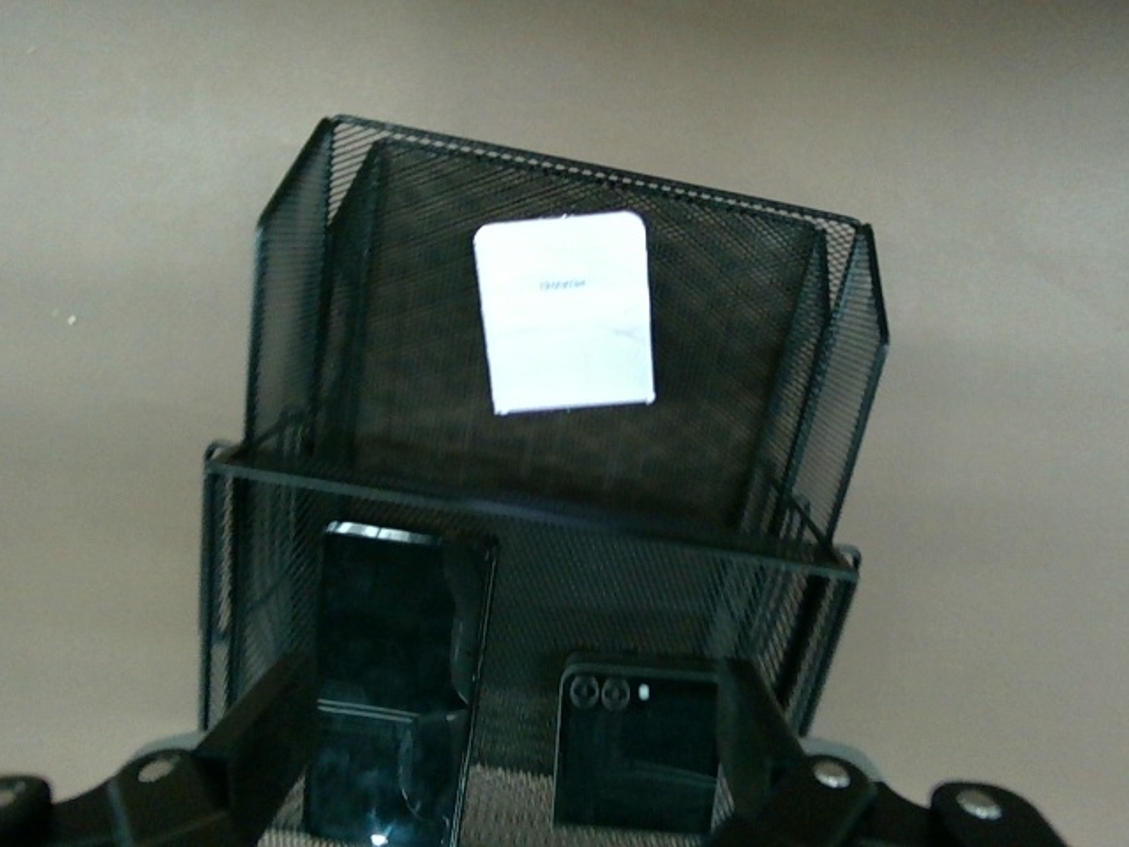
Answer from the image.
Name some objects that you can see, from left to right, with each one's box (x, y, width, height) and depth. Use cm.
black wire mesh basket: [245, 116, 642, 422]; 38.2 cm
black smartphone: [305, 521, 191, 326]; 28.9 cm
white card: [475, 212, 179, 203]; 29.5 cm
black smartphone: [554, 655, 166, 178]; 29.0 cm

